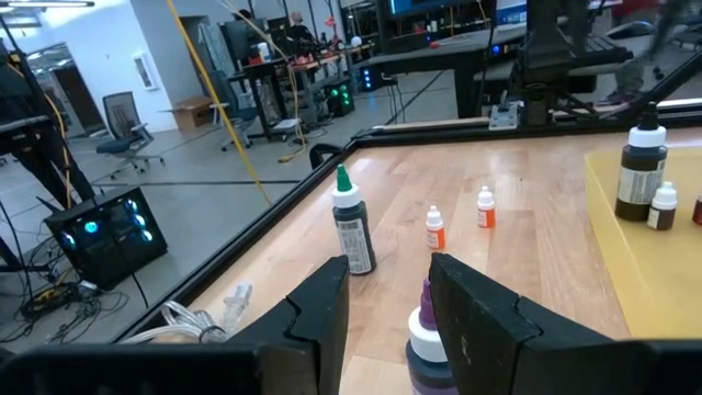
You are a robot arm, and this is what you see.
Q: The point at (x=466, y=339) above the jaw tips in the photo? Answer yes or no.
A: No
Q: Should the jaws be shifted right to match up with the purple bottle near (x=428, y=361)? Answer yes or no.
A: Yes
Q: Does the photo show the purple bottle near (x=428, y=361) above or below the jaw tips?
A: Below
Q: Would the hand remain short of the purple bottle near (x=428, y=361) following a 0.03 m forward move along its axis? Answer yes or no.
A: Yes
